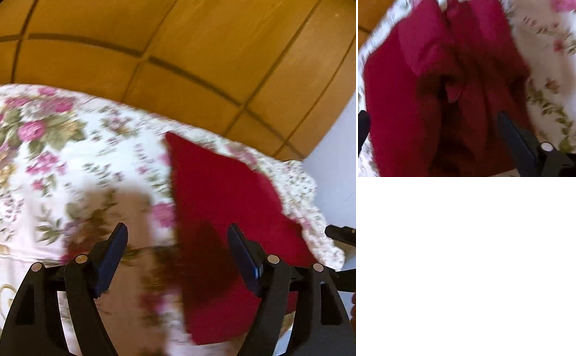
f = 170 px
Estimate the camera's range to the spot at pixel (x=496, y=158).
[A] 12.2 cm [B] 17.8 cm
[B]
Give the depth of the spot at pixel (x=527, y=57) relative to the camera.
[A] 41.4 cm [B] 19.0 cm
[B]
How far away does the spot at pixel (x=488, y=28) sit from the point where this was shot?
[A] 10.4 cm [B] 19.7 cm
[B]
